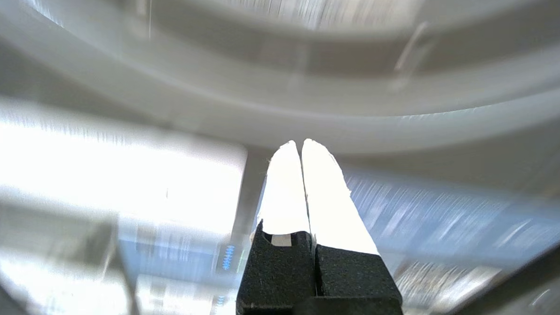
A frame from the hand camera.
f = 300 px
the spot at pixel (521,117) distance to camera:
0.190 metres
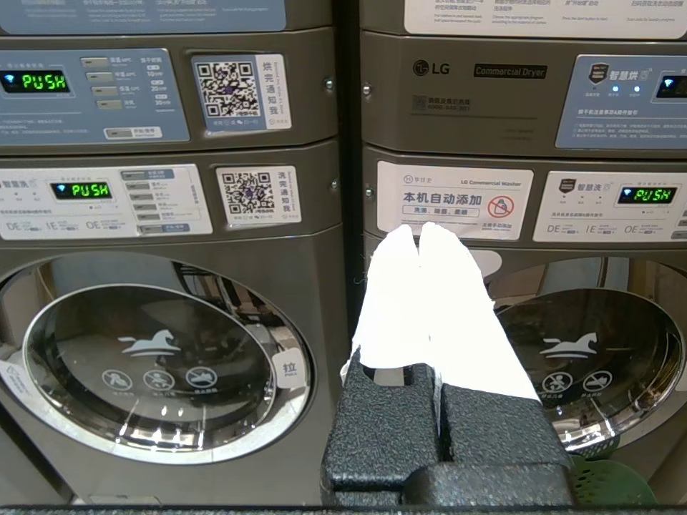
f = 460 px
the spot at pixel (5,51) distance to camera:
0.505 metres
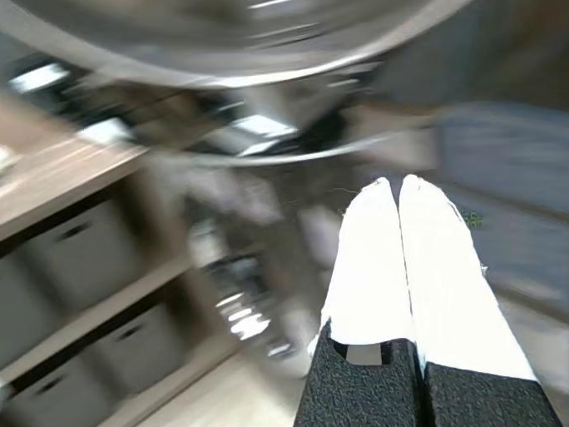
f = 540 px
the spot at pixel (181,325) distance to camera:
2.094 metres
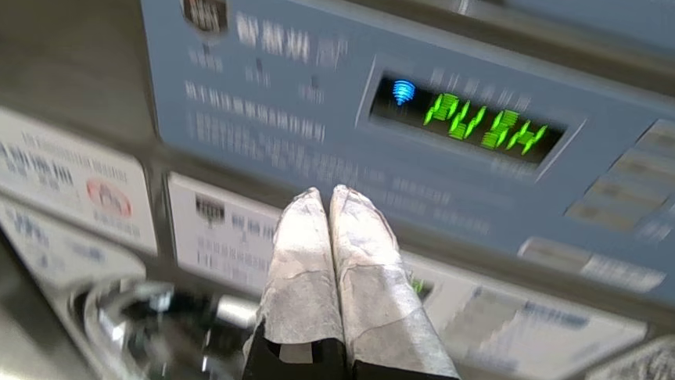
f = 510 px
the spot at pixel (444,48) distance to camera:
0.180 metres
